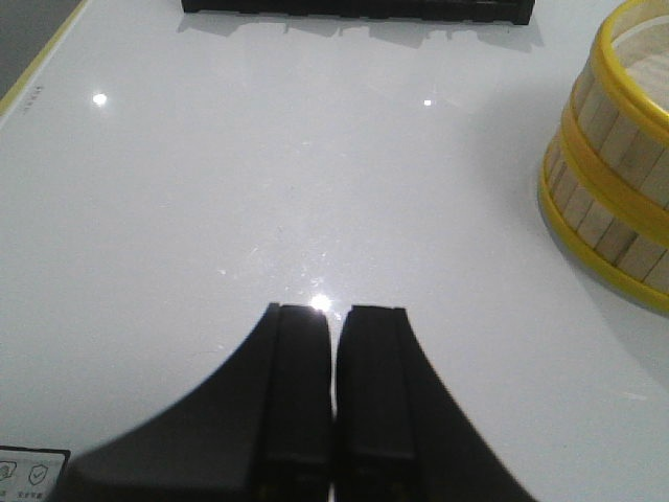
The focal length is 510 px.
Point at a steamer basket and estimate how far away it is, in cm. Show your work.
Location: (604, 177)
Edge pixels: (604, 22), (604, 277)
Span in pixels = 277 − 22 = 255 px
Real span ≈ 17.4 cm
Depth = focal length × real span / span in pixels = 510 × 17.4 / 255 = 34.8 cm
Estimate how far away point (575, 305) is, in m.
0.353
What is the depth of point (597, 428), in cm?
30.0
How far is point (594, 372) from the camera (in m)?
0.322
